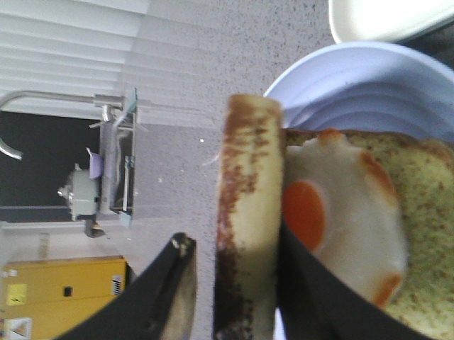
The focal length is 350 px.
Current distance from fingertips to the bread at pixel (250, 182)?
about 1.2in
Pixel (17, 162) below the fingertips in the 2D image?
no
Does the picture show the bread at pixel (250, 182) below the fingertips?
no
